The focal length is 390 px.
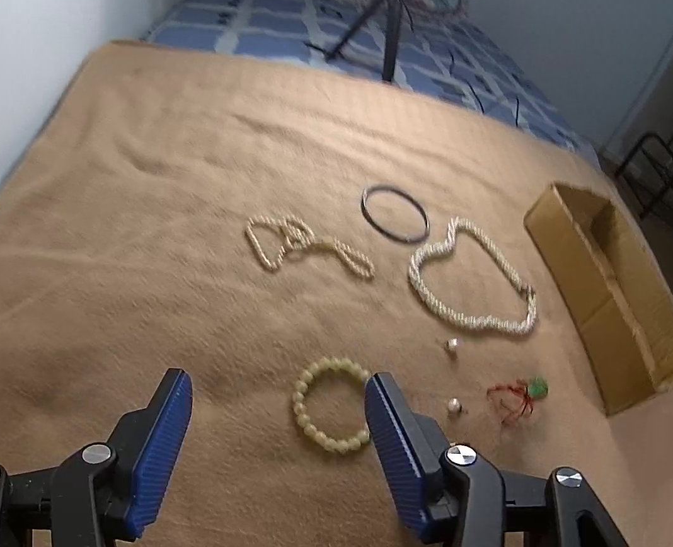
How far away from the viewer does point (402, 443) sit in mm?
86

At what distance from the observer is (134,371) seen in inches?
8.28

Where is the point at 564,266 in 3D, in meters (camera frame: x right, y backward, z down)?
(0.250, -0.371, -0.009)

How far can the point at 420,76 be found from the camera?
670 mm

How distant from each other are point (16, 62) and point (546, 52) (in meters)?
2.028

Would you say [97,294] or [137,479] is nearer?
[137,479]

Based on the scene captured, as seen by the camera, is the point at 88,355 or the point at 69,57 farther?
the point at 69,57

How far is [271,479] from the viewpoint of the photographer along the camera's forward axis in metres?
0.201

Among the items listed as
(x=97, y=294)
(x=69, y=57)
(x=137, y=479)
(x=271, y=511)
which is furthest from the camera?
(x=69, y=57)

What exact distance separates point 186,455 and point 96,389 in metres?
0.068

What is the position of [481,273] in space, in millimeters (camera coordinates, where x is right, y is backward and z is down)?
(140, -356, -1)

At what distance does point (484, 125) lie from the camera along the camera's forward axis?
56.4 cm

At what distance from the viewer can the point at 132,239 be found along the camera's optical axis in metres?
0.264

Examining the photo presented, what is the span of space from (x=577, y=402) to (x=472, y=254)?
0.590 feet

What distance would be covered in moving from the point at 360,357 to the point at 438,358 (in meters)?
0.065

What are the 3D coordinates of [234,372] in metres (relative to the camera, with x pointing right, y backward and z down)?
(-0.063, -0.232, 0.062)

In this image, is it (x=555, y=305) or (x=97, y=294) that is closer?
(x=97, y=294)

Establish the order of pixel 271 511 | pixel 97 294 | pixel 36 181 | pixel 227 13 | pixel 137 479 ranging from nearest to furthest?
pixel 137 479 < pixel 271 511 < pixel 97 294 < pixel 36 181 < pixel 227 13

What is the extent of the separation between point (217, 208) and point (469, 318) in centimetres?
22.8

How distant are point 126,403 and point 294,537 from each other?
0.419 ft

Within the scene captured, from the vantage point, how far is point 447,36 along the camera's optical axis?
0.991m

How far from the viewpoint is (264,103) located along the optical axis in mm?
419

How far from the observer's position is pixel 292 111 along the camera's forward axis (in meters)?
0.424
